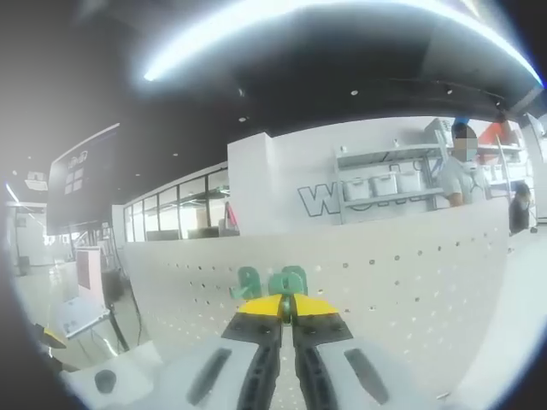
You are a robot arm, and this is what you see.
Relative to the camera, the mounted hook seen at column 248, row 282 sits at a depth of 0.2 m.
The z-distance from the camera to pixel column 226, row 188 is 3.8 m.
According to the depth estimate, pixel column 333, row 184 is 2.5 m from the camera.
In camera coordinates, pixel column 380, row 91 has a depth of 1.8 m.
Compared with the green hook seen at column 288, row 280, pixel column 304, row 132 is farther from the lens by 2.6 m.
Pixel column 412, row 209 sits 2.1 m from the camera.
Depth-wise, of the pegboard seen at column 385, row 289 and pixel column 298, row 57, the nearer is the pegboard seen at column 385, row 289.
